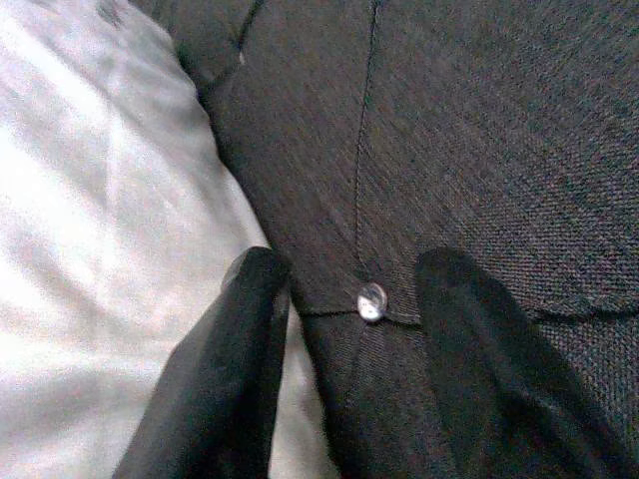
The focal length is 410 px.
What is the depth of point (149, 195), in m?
0.177
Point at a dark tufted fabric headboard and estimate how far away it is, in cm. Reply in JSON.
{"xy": [480, 130], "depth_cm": 13.5}
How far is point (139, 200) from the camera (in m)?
0.171
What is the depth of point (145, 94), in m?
0.249
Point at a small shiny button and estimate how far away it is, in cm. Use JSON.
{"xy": [370, 300], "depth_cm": 18.1}
